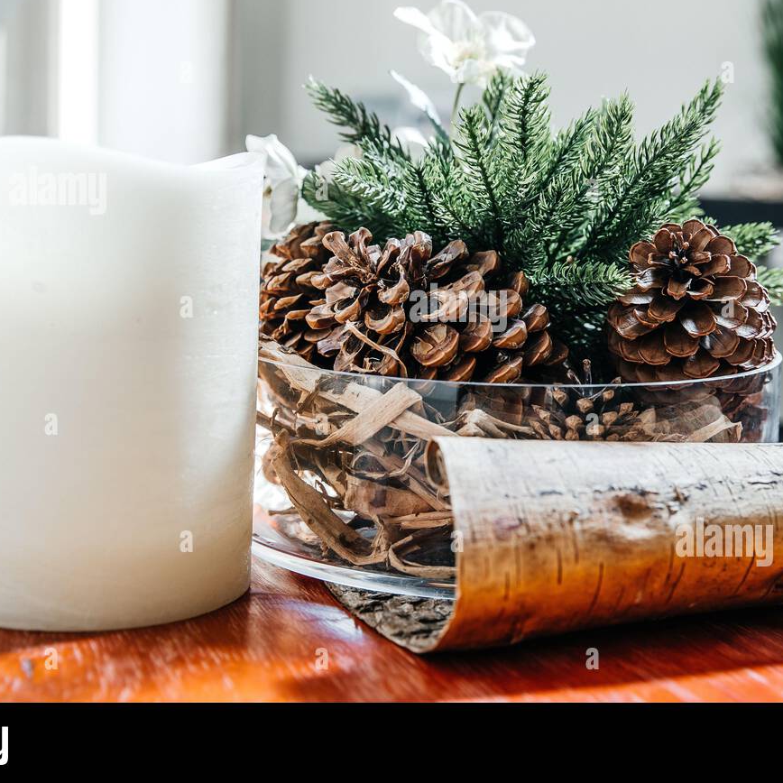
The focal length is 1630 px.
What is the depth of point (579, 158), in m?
0.544
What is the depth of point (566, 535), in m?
0.476
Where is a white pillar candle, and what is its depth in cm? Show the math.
Location: (84, 384)
Edge pixels: (78, 627), (91, 148)
Span in the image = sqrt((91 - 78)^2 + (627 - 148)^2) = 479 px
Real span: about 14.2 cm
Depth = focal length * real span / span in the image = 1630 * 14.2 / 479 = 48.3 cm
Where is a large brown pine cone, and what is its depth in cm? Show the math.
Location: (428, 313)
Edge pixels: (325, 291), (566, 348)
Span in the image = sqrt((566 - 325)^2 + (348 - 291)^2) = 248 px
Real span: about 8.1 cm
Depth = focal length * real span / span in the image = 1630 * 8.1 / 248 = 53.2 cm
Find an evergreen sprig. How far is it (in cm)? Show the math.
Location: (536, 192)
Edge pixels: (310, 174), (771, 230)
Span in the image = sqrt((771 - 310)^2 + (230 - 174)^2) = 464 px
Real span: about 15.6 cm
Depth = focal length * real span / span in the image = 1630 * 15.6 / 464 = 54.8 cm
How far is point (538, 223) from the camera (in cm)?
54.2
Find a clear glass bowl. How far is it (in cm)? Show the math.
Location: (394, 475)
Edge pixels: (258, 494), (778, 386)
Span in the image = sqrt((778 - 258)^2 + (494 - 386)^2) = 531 px
Real span: about 17.0 cm
Depth = focal length * real span / span in the image = 1630 * 17.0 / 531 = 52.2 cm
